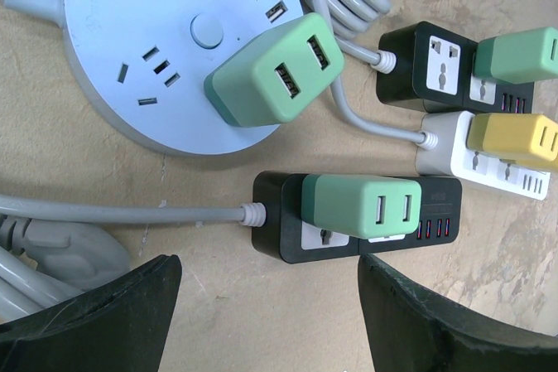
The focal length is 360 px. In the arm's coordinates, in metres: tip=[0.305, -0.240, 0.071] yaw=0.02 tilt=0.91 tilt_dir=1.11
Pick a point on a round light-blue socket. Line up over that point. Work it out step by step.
Round light-blue socket: pixel (120, 108)
Going straight down, the gripper lands at: (216, 241)
Error right in the picture ~ -0.053 m
Error up in the picture ~ 0.063 m
Picture right, in the arm's axes = (cos(yaw), sin(yaw)) = (cos(0.02), sin(0.02)) = (1.000, 0.020)
Picture up, in the arm's axes = (-sin(yaw), cos(yaw)) = (-0.020, 1.000)
Move = error right * picture right + error up * picture up = -0.053 * (1.000, 0.020) + 0.063 * (-0.020, 1.000) = (-0.054, 0.062) m
New position = tip + move = (0.305, -0.240) + (-0.054, 0.062) = (0.251, -0.178) m
Distance to move = sqrt((-0.054)**2 + 0.062**2) = 0.082 m
Already lined up (within 0.02 m)? 0.082 >= 0.02, so no
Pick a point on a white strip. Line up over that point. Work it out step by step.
White strip: pixel (447, 141)
Going straight down, the gripper lands at: (216, 241)
Error right in the picture ~ 0.165 m
Error up in the picture ~ 0.064 m
Picture right, in the arm's axes = (cos(yaw), sin(yaw)) = (cos(0.02), sin(0.02)) = (1.000, 0.020)
Picture up, in the arm's axes = (-sin(yaw), cos(yaw)) = (-0.020, 1.000)
Move = error right * picture right + error up * picture up = 0.165 * (1.000, 0.020) + 0.064 * (-0.020, 1.000) = (0.164, 0.067) m
New position = tip + move = (0.305, -0.240) + (0.164, 0.067) = (0.469, -0.173) m
Distance to move = sqrt(0.164**2 + 0.067**2) = 0.177 m
Already lined up (within 0.02 m)? 0.177 >= 0.02, so no
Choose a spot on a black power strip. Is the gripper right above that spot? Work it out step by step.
Black power strip: pixel (286, 240)
Going straight down, the gripper lands at: (216, 241)
Error right in the picture ~ 0.026 m
Error up in the picture ~ 0.003 m
Picture right, in the arm's axes = (cos(yaw), sin(yaw)) = (cos(0.02), sin(0.02)) = (1.000, 0.020)
Picture up, in the arm's axes = (-sin(yaw), cos(yaw)) = (-0.020, 1.000)
Move = error right * picture right + error up * picture up = 0.026 * (1.000, 0.020) + 0.003 * (-0.020, 1.000) = (0.026, 0.004) m
New position = tip + move = (0.305, -0.240) + (0.026, 0.004) = (0.331, -0.236) m
Distance to move = sqrt(0.026**2 + 0.004**2) = 0.026 m
Lined up (within 0.02 m)? 0.026 >= 0.02, so no
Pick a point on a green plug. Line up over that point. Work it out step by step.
Green plug: pixel (524, 54)
Going straight down, the gripper lands at: (216, 241)
Error right in the picture ~ 0.177 m
Error up in the picture ~ 0.115 m
Picture right, in the arm's axes = (cos(yaw), sin(yaw)) = (cos(0.02), sin(0.02)) = (1.000, 0.020)
Picture up, in the arm's axes = (-sin(yaw), cos(yaw)) = (-0.020, 1.000)
Move = error right * picture right + error up * picture up = 0.177 * (1.000, 0.020) + 0.115 * (-0.020, 1.000) = (0.175, 0.119) m
New position = tip + move = (0.305, -0.240) + (0.175, 0.119) = (0.480, -0.121) m
Distance to move = sqrt(0.175**2 + 0.119**2) = 0.212 m
Already lined up (within 0.02 m)? 0.212 >= 0.02, so no
